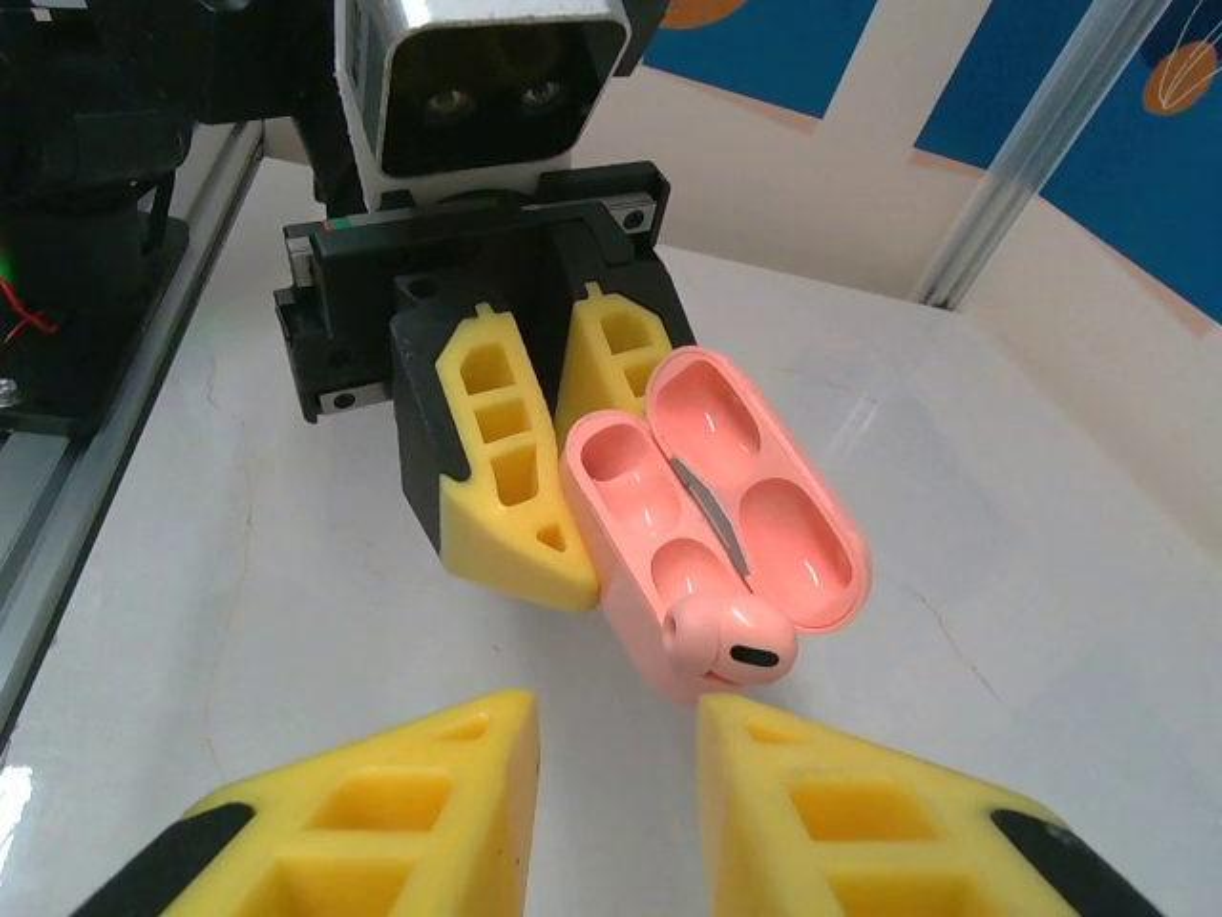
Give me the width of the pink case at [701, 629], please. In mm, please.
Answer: Around 48 millimeters, I'd say.
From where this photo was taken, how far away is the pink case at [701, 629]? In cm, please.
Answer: 12.4 centimeters.
